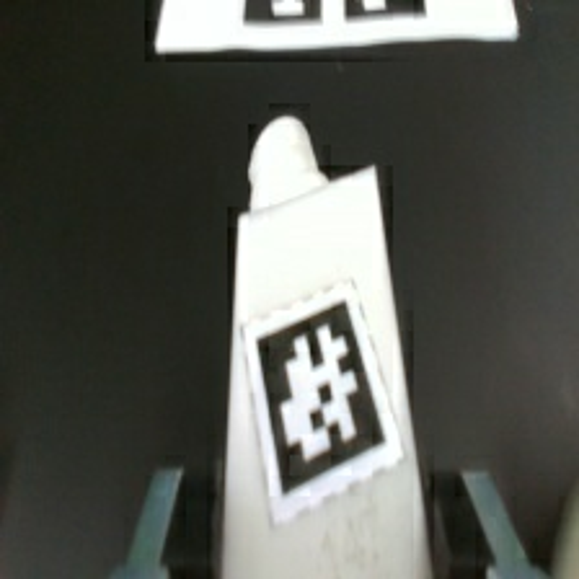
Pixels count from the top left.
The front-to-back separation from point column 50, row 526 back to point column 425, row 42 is 6.2 centimetres.
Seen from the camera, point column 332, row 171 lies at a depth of 20.8 centimetres.
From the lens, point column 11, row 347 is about 19.1 centimetres away.
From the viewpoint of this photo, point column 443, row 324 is 18.2 centimetres away.
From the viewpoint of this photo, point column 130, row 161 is 21.8 centimetres away.
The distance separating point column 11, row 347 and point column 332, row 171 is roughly 16.0 centimetres.
